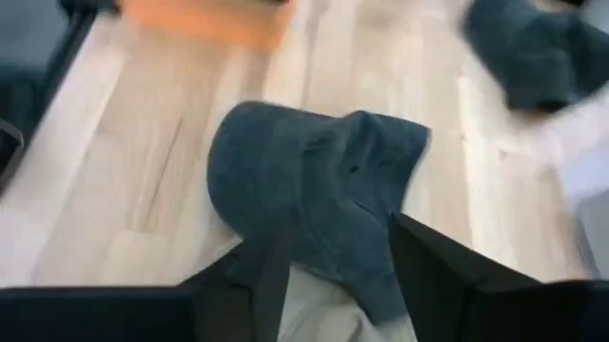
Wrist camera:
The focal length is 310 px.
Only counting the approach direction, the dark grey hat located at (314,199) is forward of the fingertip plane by 0.128 m.
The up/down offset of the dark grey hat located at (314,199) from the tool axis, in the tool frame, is 0.050 m down.
